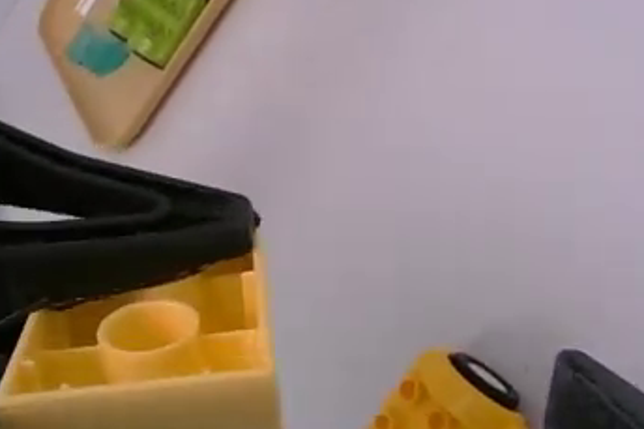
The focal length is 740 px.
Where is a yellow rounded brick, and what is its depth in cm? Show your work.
Position in the image: (145, 420)
Endpoints: (3, 377), (270, 341)
Span in the image = sqrt((270 - 3)^2 + (377 - 341)^2) = 269 px
Physical span: about 3.2 cm
Distance from the camera = focal length * physical span / span in the image = 740 * 3.2 / 269 = 8.8 cm
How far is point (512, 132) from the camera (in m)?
0.303
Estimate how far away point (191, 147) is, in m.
0.461
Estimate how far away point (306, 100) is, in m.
0.401
